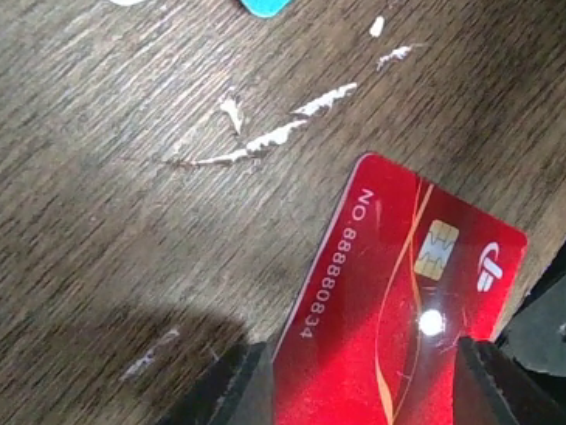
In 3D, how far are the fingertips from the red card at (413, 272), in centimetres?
2.6 cm
